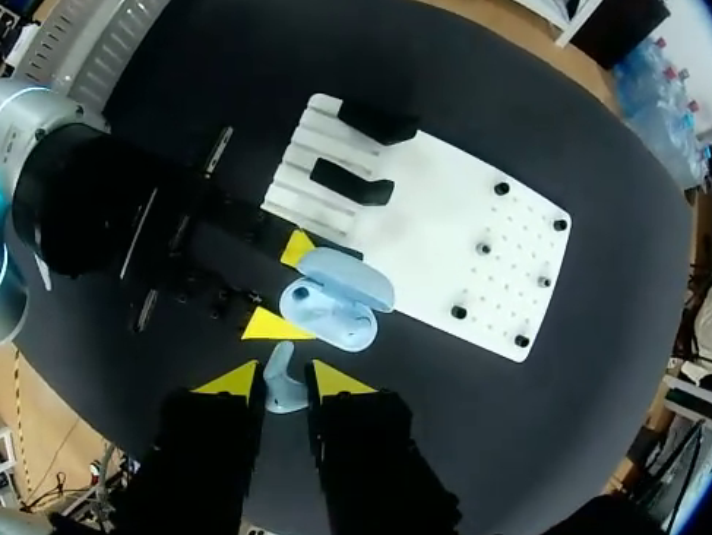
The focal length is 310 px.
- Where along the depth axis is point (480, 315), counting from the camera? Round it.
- 27cm
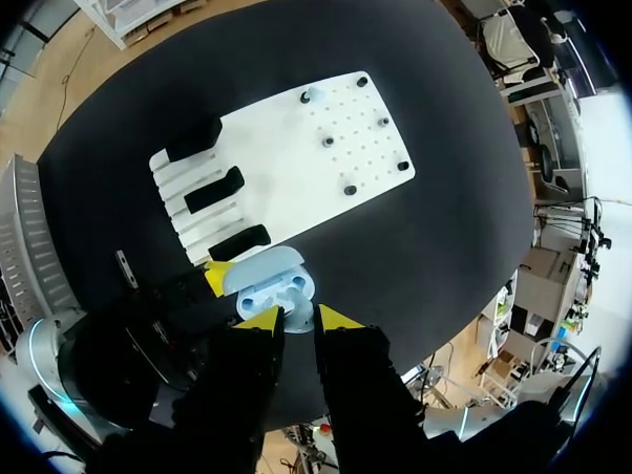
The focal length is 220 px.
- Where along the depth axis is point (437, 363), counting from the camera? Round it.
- 122cm
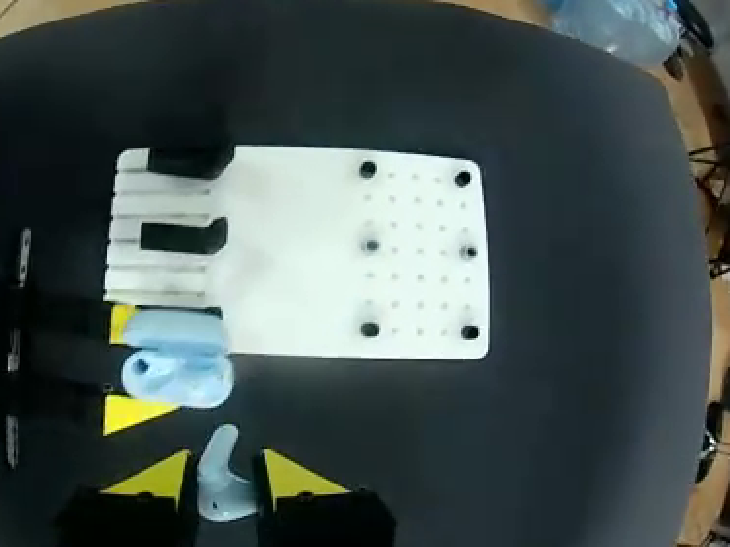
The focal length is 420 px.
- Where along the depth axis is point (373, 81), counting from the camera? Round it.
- 33cm
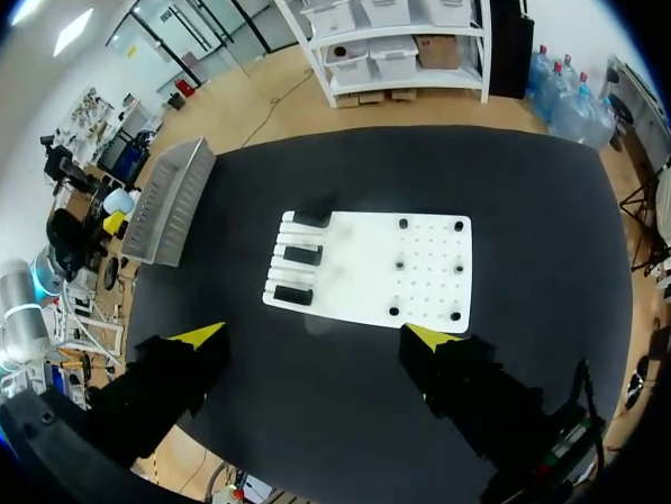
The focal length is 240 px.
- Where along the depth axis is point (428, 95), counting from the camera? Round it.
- 133cm
